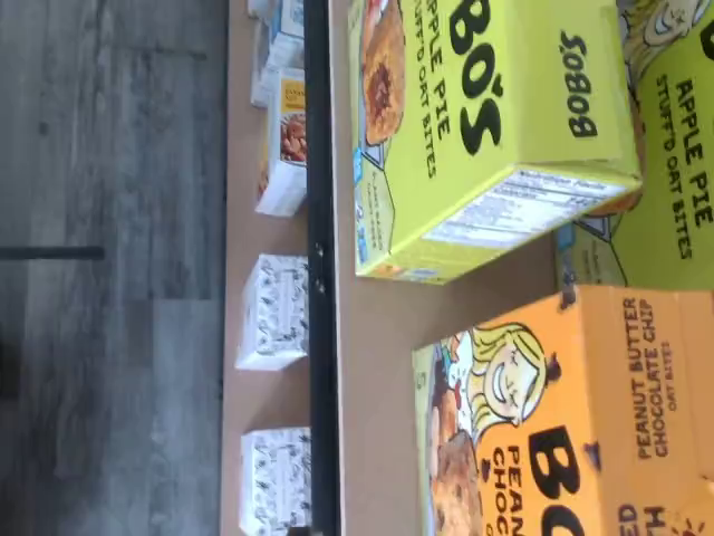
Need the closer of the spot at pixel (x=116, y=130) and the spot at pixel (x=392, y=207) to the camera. spot at pixel (x=392, y=207)
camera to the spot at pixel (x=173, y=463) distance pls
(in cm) 95.8
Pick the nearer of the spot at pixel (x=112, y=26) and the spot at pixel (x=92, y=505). spot at pixel (x=92, y=505)
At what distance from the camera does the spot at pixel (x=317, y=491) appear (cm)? 34.6
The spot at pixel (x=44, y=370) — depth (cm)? 94.3
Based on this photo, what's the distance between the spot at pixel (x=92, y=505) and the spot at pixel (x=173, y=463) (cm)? 11.5
